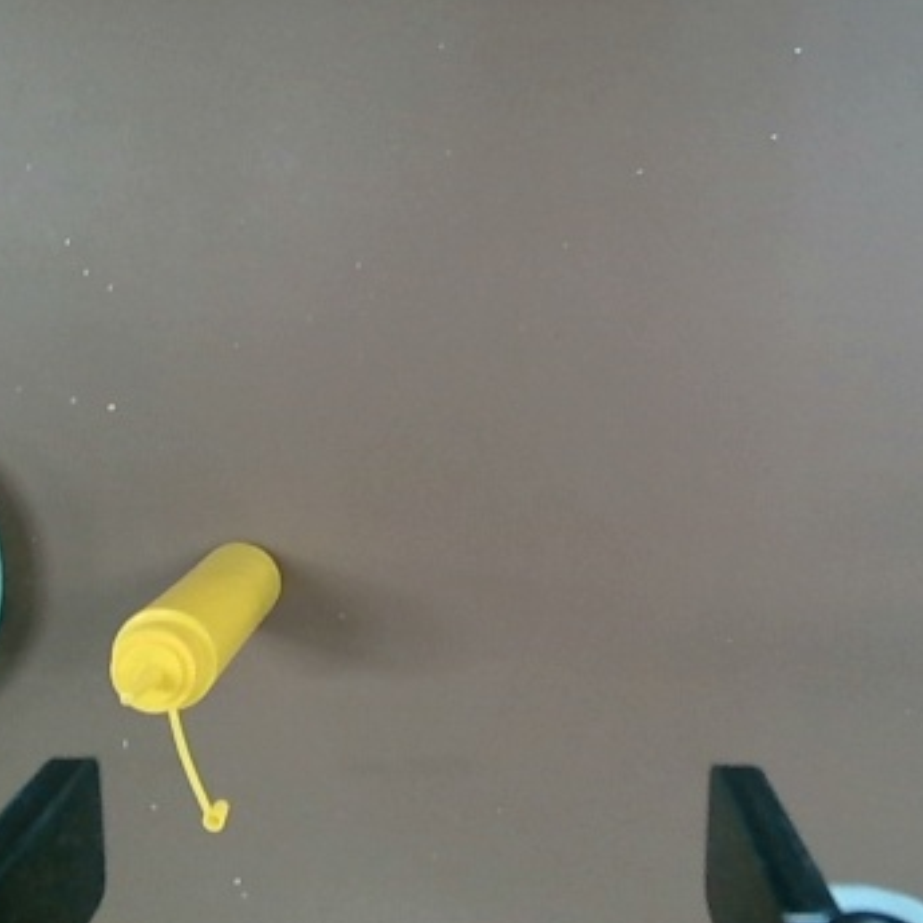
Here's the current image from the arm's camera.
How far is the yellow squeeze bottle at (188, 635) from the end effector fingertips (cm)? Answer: 32.1 cm
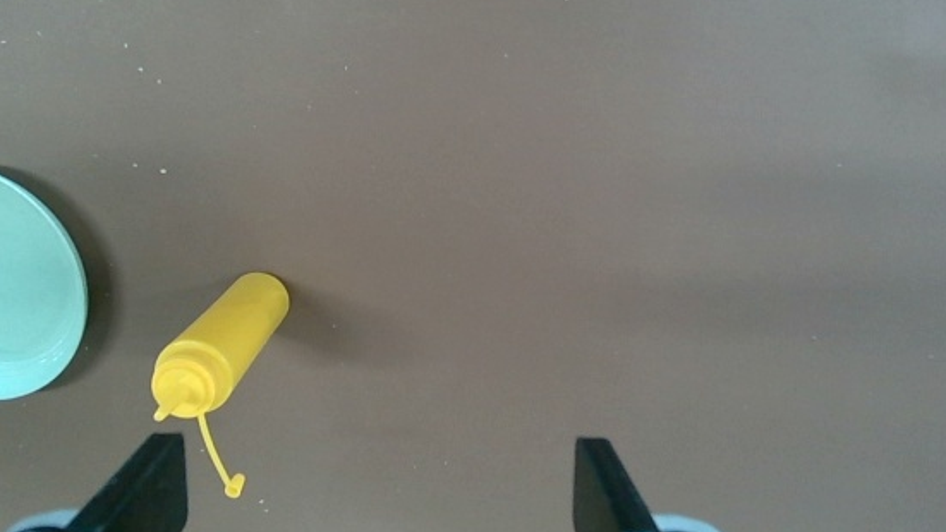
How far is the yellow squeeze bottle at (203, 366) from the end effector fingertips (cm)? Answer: 25.3 cm
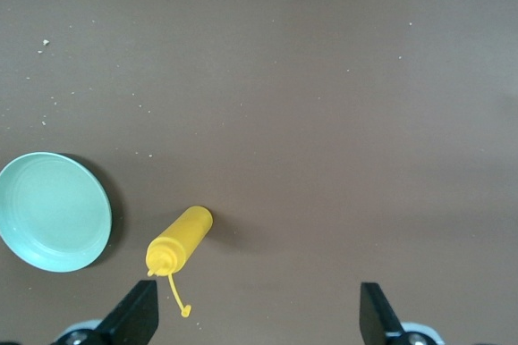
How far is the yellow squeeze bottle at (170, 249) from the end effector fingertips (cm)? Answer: 27.5 cm
